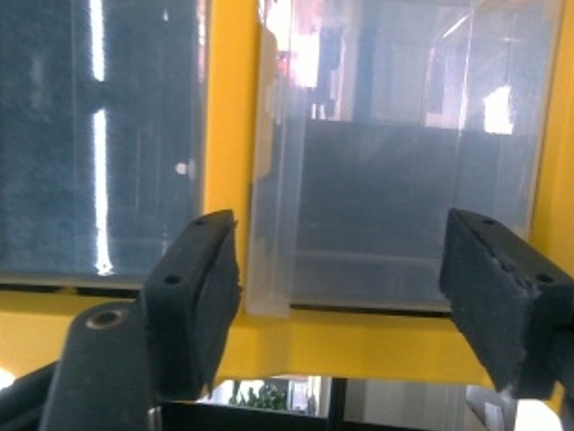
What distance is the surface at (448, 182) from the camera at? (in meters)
0.118 meters
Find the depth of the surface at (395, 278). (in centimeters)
12.1 centimeters
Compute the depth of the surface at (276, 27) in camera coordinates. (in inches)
4.3 inches
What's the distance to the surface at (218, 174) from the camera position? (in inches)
4.4 inches
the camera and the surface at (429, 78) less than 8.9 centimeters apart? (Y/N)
N
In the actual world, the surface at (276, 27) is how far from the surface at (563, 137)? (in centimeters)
8.2 centimeters
